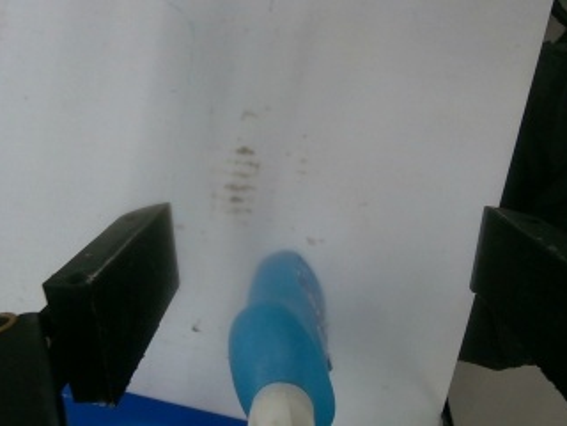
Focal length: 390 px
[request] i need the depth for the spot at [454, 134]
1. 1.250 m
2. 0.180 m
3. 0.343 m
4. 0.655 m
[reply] 3
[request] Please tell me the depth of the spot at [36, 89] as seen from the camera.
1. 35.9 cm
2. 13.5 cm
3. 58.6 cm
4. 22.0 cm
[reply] 1
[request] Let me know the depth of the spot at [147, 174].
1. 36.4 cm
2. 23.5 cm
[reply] 1
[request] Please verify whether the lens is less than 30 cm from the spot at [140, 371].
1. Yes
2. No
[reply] 2
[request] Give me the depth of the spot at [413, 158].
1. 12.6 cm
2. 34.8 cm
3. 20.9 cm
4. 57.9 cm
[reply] 2
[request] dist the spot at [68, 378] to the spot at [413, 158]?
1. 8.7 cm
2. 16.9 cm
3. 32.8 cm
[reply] 3
